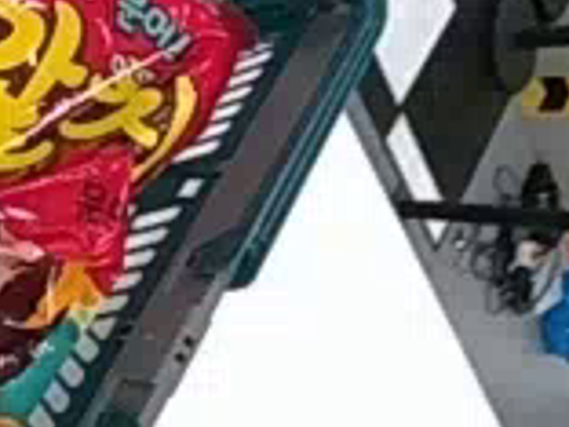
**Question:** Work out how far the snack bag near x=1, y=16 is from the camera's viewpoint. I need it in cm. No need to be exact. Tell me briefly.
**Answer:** The snack bag near x=1, y=16 has a depth from the camera of 23 cm.

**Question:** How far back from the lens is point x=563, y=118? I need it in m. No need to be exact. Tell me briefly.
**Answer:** Relative to the camera, point x=563, y=118 sits at a depth of 2.65 m.

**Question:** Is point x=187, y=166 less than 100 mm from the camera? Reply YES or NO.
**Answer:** NO

